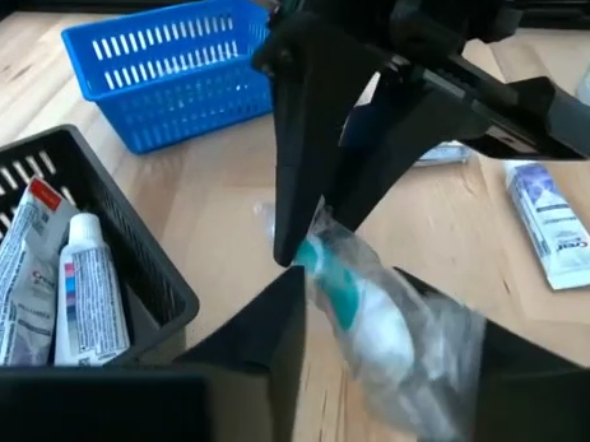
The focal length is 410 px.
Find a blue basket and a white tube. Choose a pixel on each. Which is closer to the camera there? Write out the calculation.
Blue basket: pixel (172, 84), depth ≈ 26.7 cm
White tube: pixel (577, 268), depth ≈ 22.2 cm
Compare the depths: 22.2 < 26.7
Closer to the camera: white tube
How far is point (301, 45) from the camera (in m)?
0.126
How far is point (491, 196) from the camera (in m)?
0.269
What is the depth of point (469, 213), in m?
0.260
